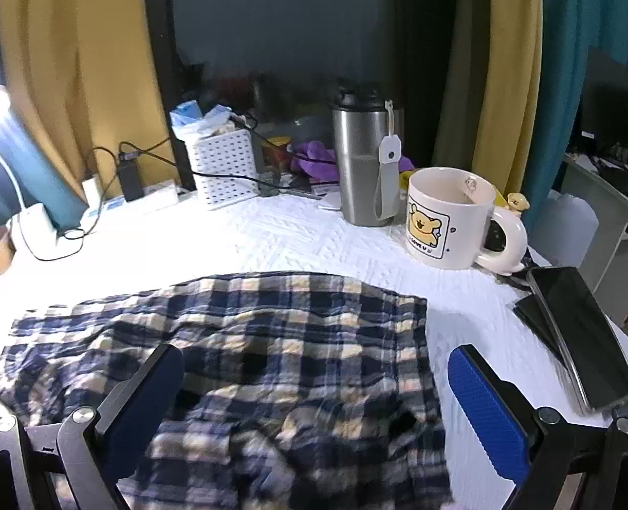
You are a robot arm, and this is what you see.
Tell me if the crumpled pants at x=237, y=347 is beyond 15 centimeters from the camera.

yes

How far away does point x=316, y=449 sit from the point where this was shot? Answer in centimeters. Round it. Number only.

14

What's the z-distance of point x=470, y=63 from the camera? Answer in centimeters. Round it. Number only.

51

Estimate how far from the lens point x=132, y=287 is. Answer in centimeters. Round it. Number only.

34

If you measured from the camera, would point x=246, y=490 or point x=548, y=146 be closer?

point x=246, y=490

Camera-to-point x=304, y=69 range? Answer in centimeters. Round it. Number only.

54

What is the distance between the camera and point x=98, y=388? Answer in centimeters. Round it. Number only.

20

